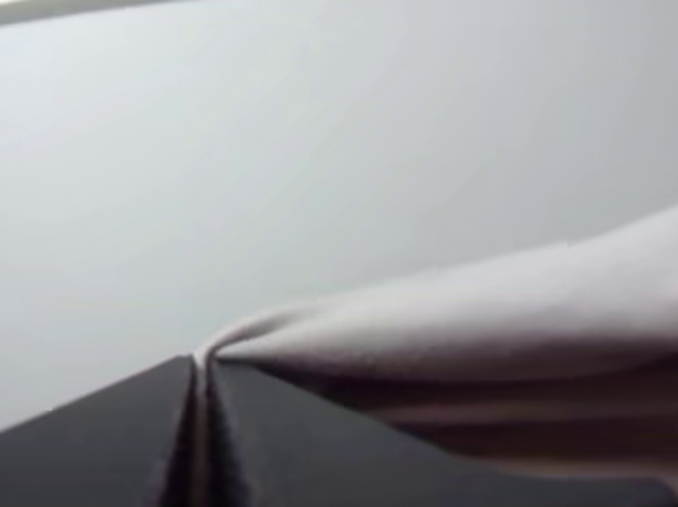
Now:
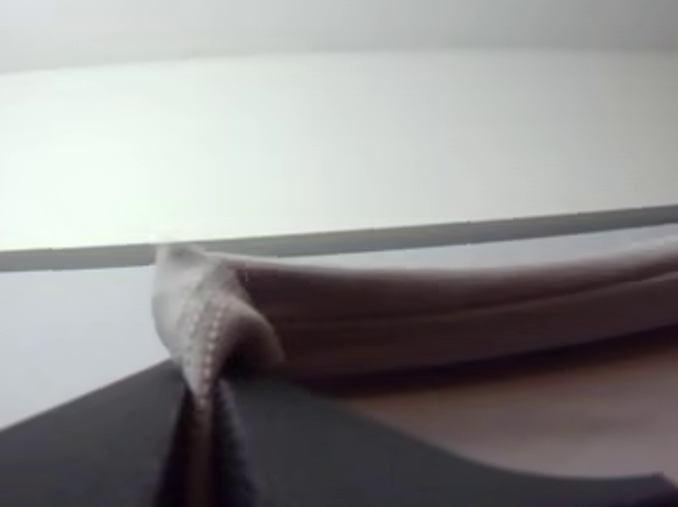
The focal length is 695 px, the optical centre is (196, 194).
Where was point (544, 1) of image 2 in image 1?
out of view
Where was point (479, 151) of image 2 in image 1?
out of view
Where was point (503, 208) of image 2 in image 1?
out of view
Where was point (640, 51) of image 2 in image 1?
out of view
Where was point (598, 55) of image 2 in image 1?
out of view
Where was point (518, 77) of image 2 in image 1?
out of view
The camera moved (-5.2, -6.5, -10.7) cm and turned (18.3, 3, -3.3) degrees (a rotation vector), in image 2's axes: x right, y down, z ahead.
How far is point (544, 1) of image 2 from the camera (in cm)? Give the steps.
Match in image 1: out of view, so can't triangulate
Depth ≈ 106.5 cm
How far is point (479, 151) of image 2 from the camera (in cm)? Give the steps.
Match in image 1: out of view, so can't triangulate
Depth ≈ 100.1 cm
